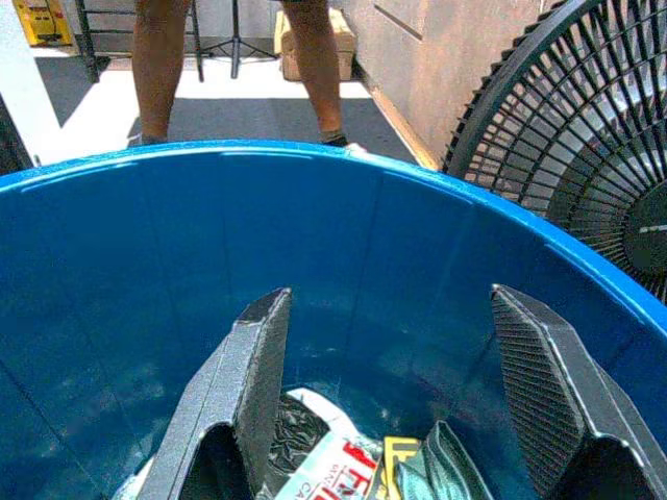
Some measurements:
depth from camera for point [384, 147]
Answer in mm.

1423mm

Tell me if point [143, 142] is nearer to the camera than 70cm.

No

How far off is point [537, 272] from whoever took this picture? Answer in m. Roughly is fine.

0.20m

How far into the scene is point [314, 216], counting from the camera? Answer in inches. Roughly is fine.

10in

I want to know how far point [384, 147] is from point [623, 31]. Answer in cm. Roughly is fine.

121cm

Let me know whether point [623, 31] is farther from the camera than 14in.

No

